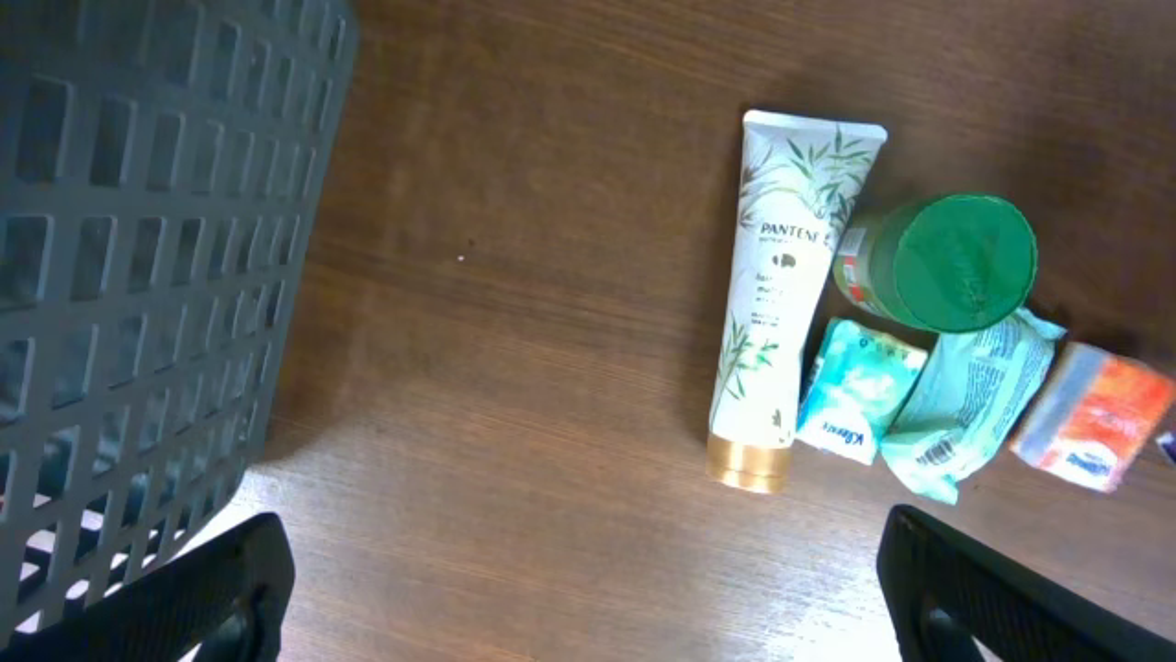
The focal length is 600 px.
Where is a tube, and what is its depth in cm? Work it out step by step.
Location: (811, 157)
Endpoints: (770, 491), (816, 119)
Apparent size = sqrt((816 - 770)**2 + (491 - 119)**2) = 375 px
Physical size ~ 21.1 cm
Distance = focal length * physical size / apparent size = 600 * 21.1 / 375 = 33.8 cm
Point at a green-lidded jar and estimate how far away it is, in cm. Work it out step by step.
Location: (938, 258)
Endpoints: (935, 199), (935, 330)
Apparent size = 330 - 199 = 131 px
Physical size ~ 6.0 cm
Distance = focal length * physical size / apparent size = 600 * 6.0 / 131 = 27.5 cm
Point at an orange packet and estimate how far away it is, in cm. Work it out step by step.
Location: (1105, 401)
Endpoints: (1060, 477), (1128, 359)
Apparent size = sqrt((1128 - 1060)**2 + (477 - 359)**2) = 136 px
Physical size ~ 7.1 cm
Distance = focal length * physical size / apparent size = 600 * 7.1 / 136 = 31.3 cm
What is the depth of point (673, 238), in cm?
36.2
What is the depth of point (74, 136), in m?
0.163
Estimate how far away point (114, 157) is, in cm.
18.3
